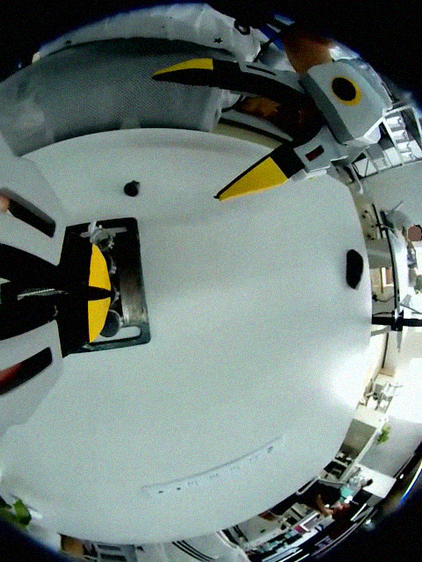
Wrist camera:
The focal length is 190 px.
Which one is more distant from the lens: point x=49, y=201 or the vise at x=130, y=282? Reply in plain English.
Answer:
The vise at x=130, y=282 is deeper.
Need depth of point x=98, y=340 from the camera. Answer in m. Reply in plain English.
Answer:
It's about 0.17 m away.
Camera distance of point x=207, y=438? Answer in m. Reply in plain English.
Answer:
0.22 m.
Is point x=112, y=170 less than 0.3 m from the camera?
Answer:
Yep.
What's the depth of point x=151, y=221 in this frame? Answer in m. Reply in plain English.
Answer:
That's 0.20 m.
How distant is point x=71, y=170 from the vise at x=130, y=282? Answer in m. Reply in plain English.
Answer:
It's about 0.18 m.
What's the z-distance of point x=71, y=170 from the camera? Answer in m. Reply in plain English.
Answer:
Depth: 0.16 m.
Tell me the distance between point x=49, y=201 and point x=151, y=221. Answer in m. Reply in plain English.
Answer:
Somewhere around 0.16 m.
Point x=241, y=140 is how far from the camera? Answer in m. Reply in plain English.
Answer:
That's 0.24 m.
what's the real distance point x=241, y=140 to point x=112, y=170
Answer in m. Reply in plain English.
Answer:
Looks like 0.23 m.
